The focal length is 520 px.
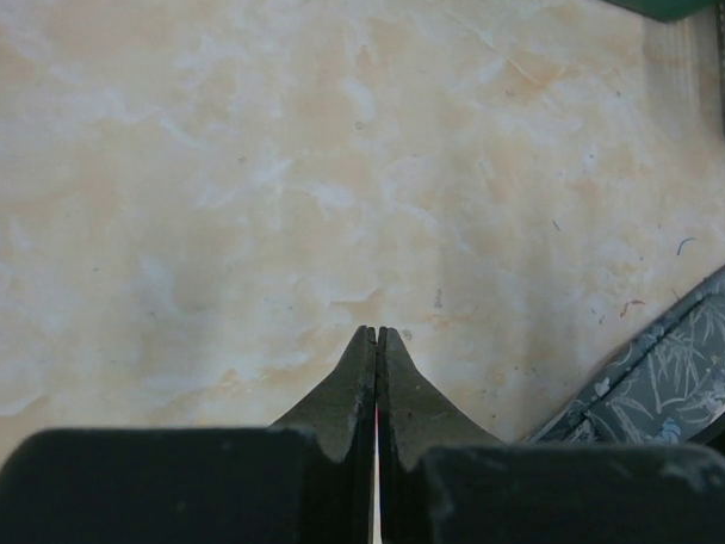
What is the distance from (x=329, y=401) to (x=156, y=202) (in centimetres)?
16.6

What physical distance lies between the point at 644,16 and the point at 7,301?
1.360ft

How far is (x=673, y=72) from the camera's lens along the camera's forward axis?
35.5cm

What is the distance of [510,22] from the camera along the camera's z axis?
1.020 ft

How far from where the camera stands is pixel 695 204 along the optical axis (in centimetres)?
34.1

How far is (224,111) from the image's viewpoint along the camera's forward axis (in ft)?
0.799

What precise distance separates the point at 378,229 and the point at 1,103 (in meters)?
0.170

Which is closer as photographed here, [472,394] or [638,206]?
[472,394]

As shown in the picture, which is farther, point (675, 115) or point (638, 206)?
point (675, 115)

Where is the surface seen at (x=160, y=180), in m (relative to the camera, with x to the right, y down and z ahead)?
(-0.089, -0.040, 0.229)

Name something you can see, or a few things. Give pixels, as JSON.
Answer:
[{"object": "grey tie", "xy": [687, 359]}]

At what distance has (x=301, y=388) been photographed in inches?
9.27

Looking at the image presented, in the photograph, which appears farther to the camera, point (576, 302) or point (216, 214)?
point (576, 302)

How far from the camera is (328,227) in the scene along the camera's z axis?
9.91 inches

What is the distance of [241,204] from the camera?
9.42 inches

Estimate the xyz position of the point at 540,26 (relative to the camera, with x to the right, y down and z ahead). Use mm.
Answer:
(112, -154, 319)

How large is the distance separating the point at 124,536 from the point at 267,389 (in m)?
0.204

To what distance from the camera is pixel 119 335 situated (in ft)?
0.703
